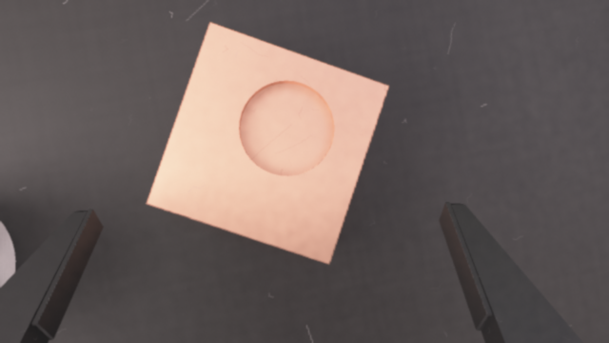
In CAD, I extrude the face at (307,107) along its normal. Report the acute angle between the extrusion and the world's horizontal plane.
90 degrees.

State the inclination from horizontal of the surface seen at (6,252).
87 degrees.

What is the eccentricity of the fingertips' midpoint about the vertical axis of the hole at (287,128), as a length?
3.0 cm.

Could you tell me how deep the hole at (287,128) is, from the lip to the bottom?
0.4 cm.

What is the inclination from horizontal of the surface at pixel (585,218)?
0 degrees.

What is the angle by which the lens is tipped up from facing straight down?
3 degrees.

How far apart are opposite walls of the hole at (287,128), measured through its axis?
3.5 cm.

